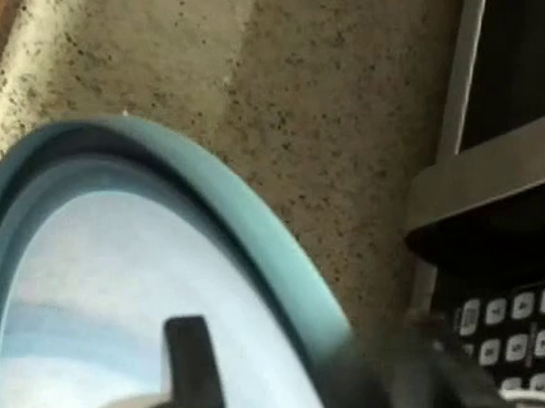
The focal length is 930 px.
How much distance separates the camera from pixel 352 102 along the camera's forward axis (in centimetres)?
53.7

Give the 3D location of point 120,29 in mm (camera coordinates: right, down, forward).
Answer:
(-76, -86, 465)

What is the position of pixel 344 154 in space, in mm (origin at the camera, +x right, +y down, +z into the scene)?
(38, -26, 524)

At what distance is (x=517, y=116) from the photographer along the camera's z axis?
47.2 centimetres

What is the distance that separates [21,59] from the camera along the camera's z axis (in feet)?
1.412

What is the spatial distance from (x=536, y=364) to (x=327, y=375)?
24.3 centimetres

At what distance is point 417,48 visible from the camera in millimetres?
576

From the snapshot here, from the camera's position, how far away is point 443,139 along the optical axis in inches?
20.78

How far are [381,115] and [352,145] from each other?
0.099ft

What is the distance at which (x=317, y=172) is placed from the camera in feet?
1.678

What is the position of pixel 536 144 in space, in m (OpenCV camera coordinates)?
(0.101, -0.022, 0.386)

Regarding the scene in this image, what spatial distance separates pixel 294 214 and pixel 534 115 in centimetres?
12.3

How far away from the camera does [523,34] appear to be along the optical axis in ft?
1.644

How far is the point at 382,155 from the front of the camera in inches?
21.19

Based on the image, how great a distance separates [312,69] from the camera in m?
0.528

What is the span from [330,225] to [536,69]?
0.124m
